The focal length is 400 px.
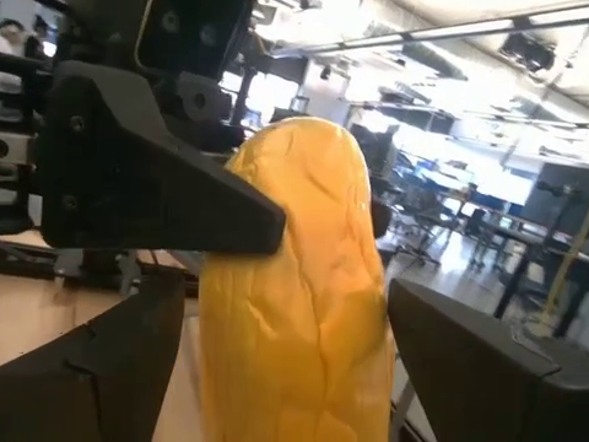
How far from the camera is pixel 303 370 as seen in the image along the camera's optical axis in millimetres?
96

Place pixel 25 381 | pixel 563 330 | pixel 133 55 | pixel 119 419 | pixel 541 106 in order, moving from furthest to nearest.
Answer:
pixel 541 106, pixel 563 330, pixel 133 55, pixel 119 419, pixel 25 381

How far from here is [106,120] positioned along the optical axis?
116mm

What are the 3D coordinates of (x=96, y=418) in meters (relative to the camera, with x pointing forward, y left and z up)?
(0.058, 0.030, -0.030)

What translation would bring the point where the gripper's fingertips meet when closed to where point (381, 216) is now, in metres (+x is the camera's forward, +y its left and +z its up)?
(0.029, -0.029, 0.021)

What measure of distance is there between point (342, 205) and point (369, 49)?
18.964ft

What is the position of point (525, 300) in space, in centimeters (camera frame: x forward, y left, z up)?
(346.8, -190.2, -65.6)

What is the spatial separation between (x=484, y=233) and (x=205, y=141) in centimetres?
549.6

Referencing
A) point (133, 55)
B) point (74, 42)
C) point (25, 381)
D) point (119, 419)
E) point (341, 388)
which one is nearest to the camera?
point (25, 381)

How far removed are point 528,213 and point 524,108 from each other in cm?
253.8

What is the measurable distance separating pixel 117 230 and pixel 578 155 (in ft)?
19.316

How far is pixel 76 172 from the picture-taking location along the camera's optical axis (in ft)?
0.390

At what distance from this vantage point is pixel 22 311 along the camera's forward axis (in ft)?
1.531

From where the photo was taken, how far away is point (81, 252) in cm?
61.2

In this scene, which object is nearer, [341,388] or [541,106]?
[341,388]

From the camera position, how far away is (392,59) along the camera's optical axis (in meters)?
5.382

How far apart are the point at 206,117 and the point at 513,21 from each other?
15.649 feet

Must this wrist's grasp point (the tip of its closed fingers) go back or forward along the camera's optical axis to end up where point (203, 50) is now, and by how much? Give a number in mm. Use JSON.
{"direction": "forward", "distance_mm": 68}

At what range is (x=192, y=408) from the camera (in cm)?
42.2

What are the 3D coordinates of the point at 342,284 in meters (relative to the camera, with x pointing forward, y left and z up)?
(0.102, -0.012, -0.016)

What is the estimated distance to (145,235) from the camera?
0.389ft

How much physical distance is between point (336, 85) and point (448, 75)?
4.593 feet

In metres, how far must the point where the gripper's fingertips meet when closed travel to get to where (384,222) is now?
0.047

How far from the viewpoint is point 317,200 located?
10.7 cm

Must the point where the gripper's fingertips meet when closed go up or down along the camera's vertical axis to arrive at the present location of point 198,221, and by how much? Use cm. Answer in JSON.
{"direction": "up", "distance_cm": 1.9}
